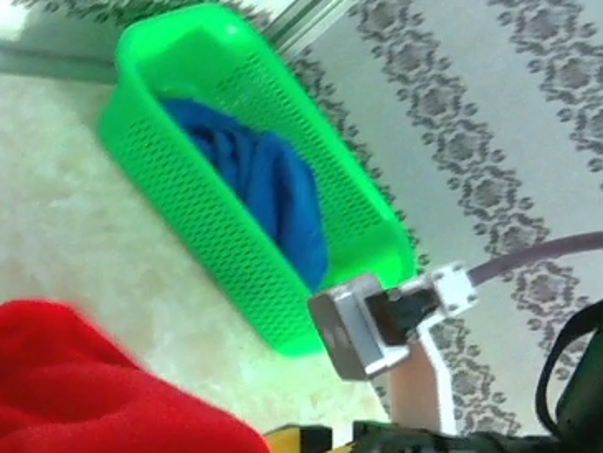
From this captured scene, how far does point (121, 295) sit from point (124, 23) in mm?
299

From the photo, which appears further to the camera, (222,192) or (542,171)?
(542,171)

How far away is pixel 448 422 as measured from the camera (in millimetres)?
265

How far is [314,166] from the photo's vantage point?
766 mm

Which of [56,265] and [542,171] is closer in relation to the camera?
[56,265]

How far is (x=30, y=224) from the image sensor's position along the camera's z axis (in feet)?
1.640

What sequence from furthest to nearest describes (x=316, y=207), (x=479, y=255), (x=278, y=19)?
(x=278, y=19), (x=479, y=255), (x=316, y=207)

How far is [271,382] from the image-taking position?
621 millimetres

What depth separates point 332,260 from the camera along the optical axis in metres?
0.777

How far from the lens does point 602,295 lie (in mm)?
682

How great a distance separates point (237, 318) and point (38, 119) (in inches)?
10.11

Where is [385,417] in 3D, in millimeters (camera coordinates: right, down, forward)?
(96, 218, 736)

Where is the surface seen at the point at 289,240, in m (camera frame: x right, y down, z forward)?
(-0.012, 0.014, 0.622)

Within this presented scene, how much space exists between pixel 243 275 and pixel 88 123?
0.673 ft

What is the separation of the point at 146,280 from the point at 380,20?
423mm

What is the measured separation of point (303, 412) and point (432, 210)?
28.4 centimetres

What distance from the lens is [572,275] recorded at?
695mm

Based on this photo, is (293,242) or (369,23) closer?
(293,242)

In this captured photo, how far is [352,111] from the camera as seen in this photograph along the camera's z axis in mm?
809

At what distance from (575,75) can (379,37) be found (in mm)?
223

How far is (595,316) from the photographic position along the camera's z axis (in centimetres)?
26.1

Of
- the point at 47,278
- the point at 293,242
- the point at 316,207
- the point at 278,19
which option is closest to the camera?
the point at 47,278

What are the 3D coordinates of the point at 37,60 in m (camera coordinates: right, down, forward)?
(-0.250, -0.157, 0.607)
